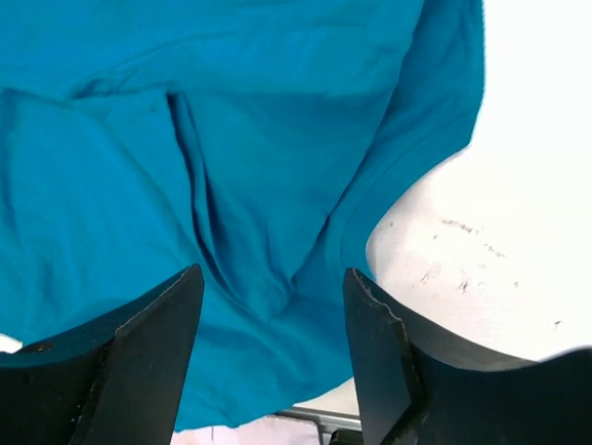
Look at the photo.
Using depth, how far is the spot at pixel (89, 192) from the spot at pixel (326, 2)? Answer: 20.5 centimeters
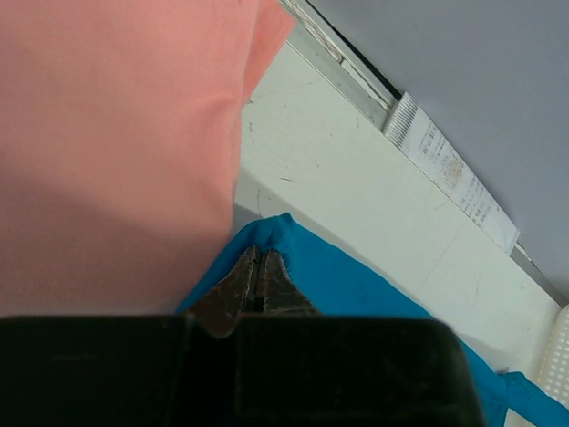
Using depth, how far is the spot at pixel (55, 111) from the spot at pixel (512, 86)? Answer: 30.6 centimeters
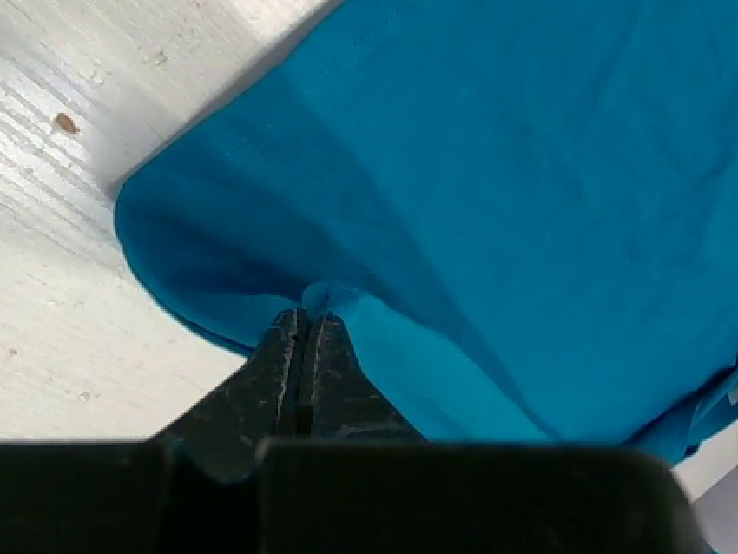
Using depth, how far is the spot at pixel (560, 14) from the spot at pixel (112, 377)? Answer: 20.1 centimeters
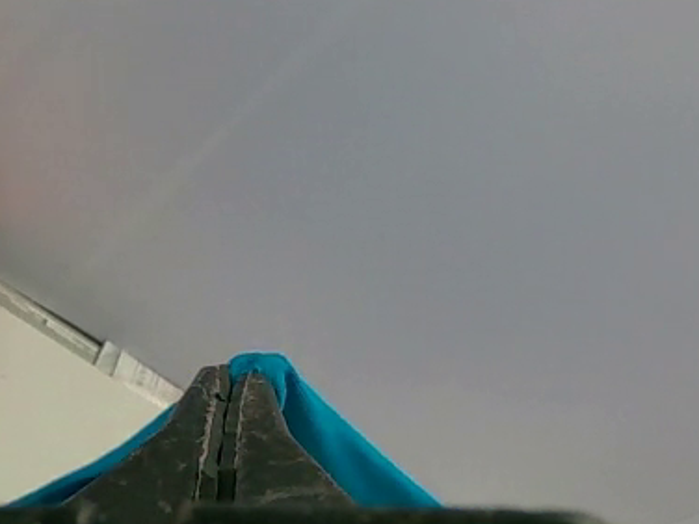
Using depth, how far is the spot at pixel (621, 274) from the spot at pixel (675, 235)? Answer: 6.3 centimeters
